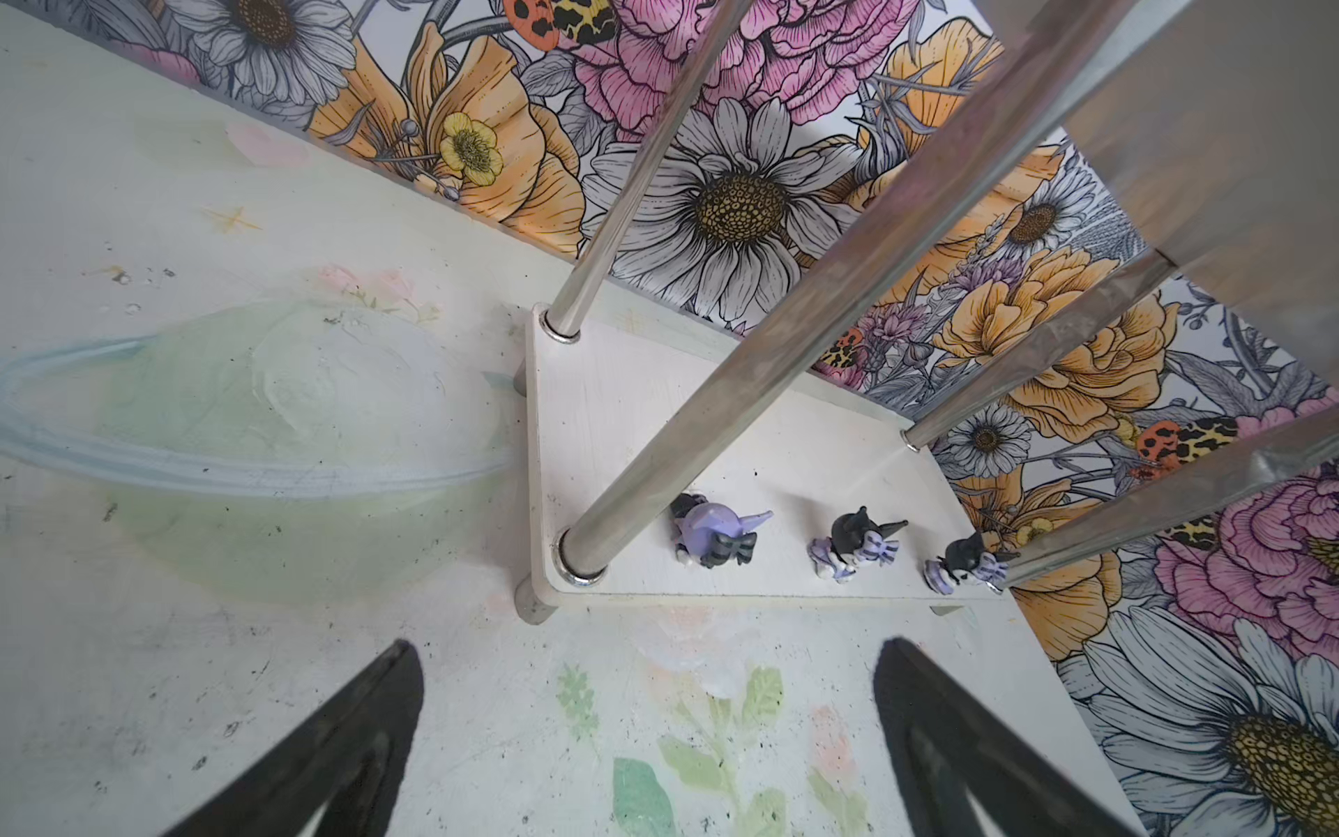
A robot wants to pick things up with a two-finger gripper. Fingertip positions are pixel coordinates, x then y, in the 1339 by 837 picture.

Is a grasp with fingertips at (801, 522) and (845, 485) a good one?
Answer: No

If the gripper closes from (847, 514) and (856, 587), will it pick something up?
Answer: Yes

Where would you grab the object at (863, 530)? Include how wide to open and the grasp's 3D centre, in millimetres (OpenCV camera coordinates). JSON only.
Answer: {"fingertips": [[840, 504], [856, 597]], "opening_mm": 71, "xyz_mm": [135, 93, 325]}

